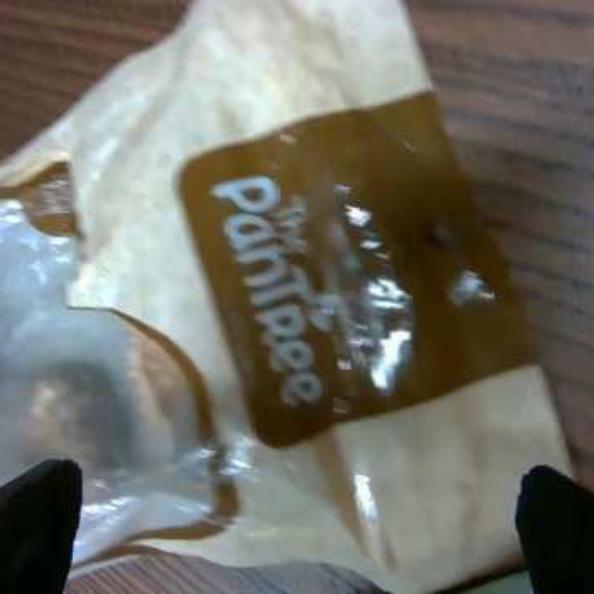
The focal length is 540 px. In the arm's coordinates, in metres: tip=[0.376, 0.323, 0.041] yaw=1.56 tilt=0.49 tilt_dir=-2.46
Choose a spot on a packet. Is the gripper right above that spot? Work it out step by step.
Packet: at (210, 282)
Spot straight below the gripper: (356, 425)
Gap right in the image ≈ -0.039 m
Gap up in the image ≈ 0.036 m
Image right, in the arm's axes = (cos(yaw), sin(yaw)) = (cos(1.56), sin(1.56)) = (0.011, 1.000)
Image up, in the arm's axes = (-sin(yaw), cos(yaw)) = (-1.000, 0.011)
Move = gap right * image right + gap up * image up = -0.039 * (0.011, 1.000) + 0.036 * (-1.000, 0.011) = (-0.036, -0.039) m
New position = tip + move = (0.376, 0.323) + (-0.036, -0.039) = (0.340, 0.284) m
Length of the move = sqrt((-0.036)^2 + (-0.039)^2) = 0.053 m
Lined up (within 0.02 m)? 0.053 >= 0.02, so no
